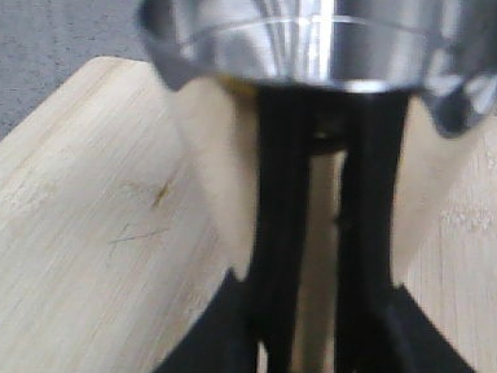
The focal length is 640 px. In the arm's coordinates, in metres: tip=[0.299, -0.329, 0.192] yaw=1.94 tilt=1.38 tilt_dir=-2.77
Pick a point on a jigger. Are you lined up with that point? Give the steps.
Jigger: at (331, 86)
Where the gripper would land if lowered vertically: below the image
Error right in the image ~ -0.001 m
Error up in the image ~ -0.028 m (measured parallel to the ground, though from here the point appears above the landing spot)
Image right, in the arm's axes = (cos(yaw), sin(yaw)) = (cos(1.94), sin(1.94)) = (-0.361, 0.933)
Image up, in the arm's axes = (-sin(yaw), cos(yaw)) = (-0.933, -0.361)
Move = error right * image right + error up * image up = -0.001 * (-0.361, 0.933) + (-0.028) * (-0.933, -0.361) = (0.026, 0.009) m
Goal = tip + move = (0.299, -0.329) + (0.026, 0.009) = (0.325, -0.320) m
Length of the move = sqrt(0.026**2 + 0.009**2) = 0.028 m
Lined up (within 0.02 m)? 0.028 >= 0.02, so no
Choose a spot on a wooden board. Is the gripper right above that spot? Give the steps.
Wooden board: at (64, 264)
Where the gripper would land if lowered vertically: below the image
Error right in the image ~ -0.077 m
Error up in the image ~ 0.072 m
Image right, in the arm's axes = (cos(yaw), sin(yaw)) = (cos(1.94), sin(1.94)) = (-0.361, 0.933)
Image up, in the arm's axes = (-sin(yaw), cos(yaw)) = (-0.933, -0.361)
Move = error right * image right + error up * image up = -0.077 * (-0.361, 0.933) + 0.072 * (-0.933, -0.361) = (-0.039, -0.098) m
Goal = tip + move = (0.299, -0.329) + (-0.039, -0.098) = (0.260, -0.427) m
Length of the move = sqrt((-0.039)**2 + (-0.098)**2) = 0.105 m
Lined up (within 0.02 m)? 0.105 >= 0.02, so no
